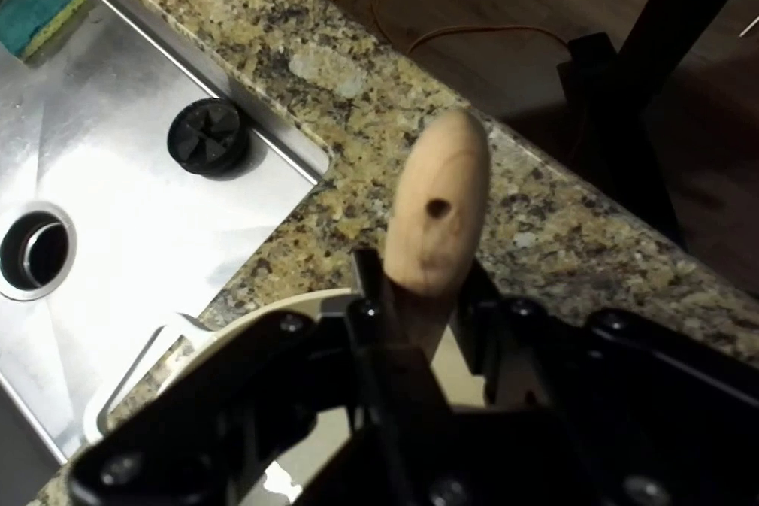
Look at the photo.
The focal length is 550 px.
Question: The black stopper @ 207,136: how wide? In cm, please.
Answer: 8.7 centimetres

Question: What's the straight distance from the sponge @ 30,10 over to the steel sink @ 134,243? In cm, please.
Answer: 31.5 centimetres

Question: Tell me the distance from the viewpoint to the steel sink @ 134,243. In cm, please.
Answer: 59.3 centimetres

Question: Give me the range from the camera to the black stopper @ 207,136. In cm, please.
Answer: 56.7 centimetres

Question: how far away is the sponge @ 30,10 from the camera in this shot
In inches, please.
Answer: 25.7 inches

